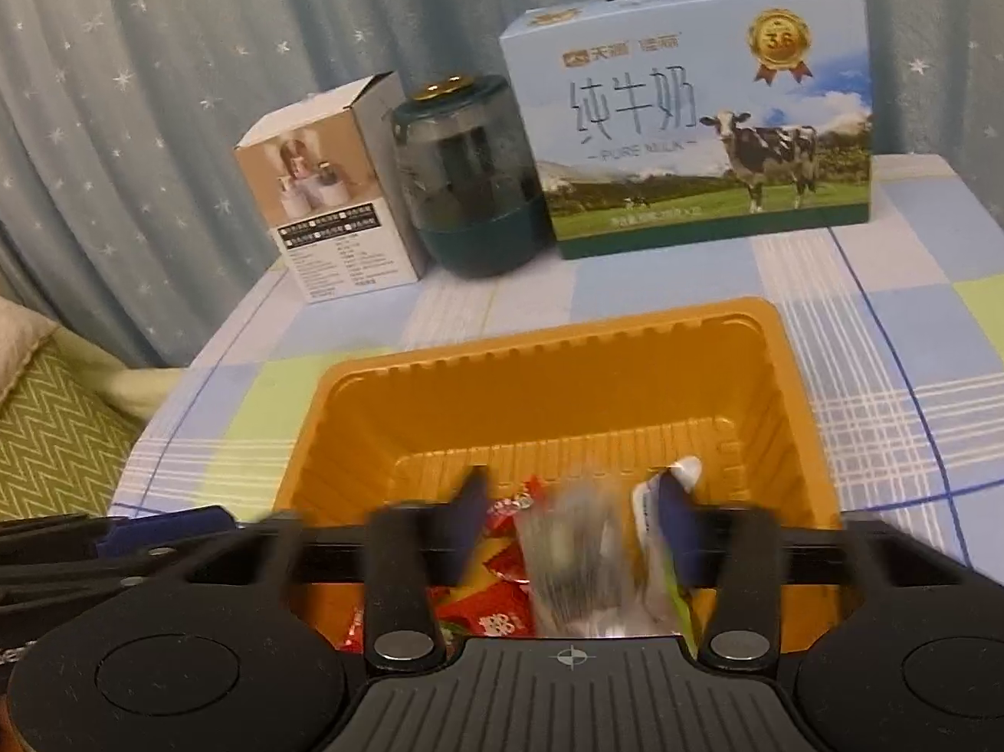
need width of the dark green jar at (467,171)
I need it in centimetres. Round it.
roughly 11cm
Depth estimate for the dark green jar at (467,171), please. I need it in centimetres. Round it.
43cm or so.
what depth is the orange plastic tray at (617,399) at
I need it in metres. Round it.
Roughly 0.32m.
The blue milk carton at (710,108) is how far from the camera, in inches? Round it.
16in from the camera.
